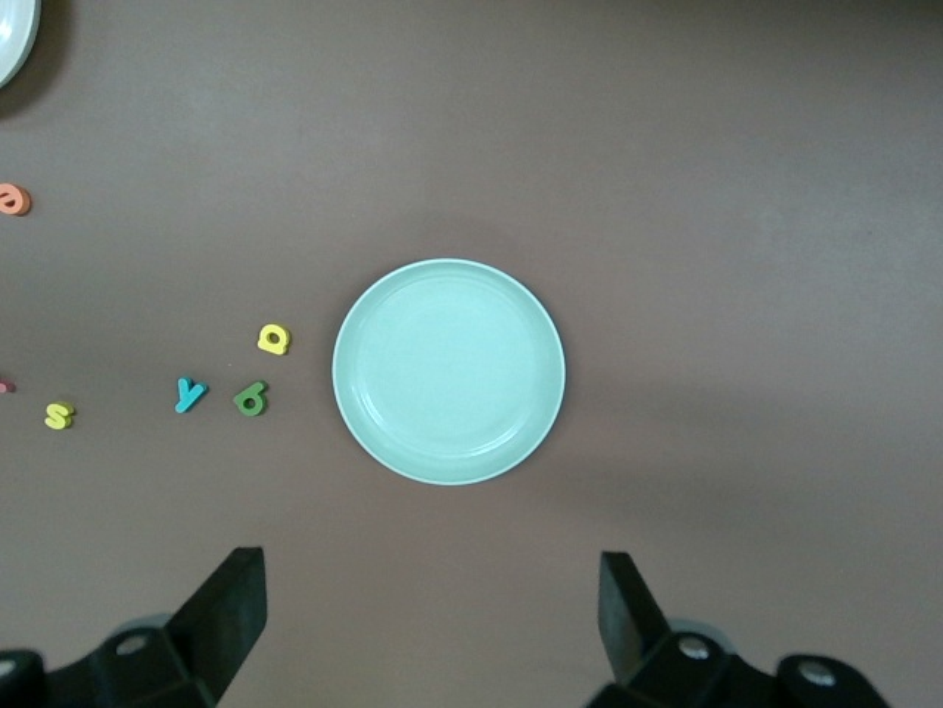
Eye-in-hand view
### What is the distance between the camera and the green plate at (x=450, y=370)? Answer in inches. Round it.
That's 20 inches.

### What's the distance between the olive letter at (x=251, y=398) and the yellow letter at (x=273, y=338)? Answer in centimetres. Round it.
Somewhere around 6 centimetres.

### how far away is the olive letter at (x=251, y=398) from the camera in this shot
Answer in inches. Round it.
The depth is 20 inches.

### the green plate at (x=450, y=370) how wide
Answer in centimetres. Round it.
Around 20 centimetres, I'd say.

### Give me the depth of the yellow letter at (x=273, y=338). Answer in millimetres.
The camera is 510 millimetres from the yellow letter at (x=273, y=338).

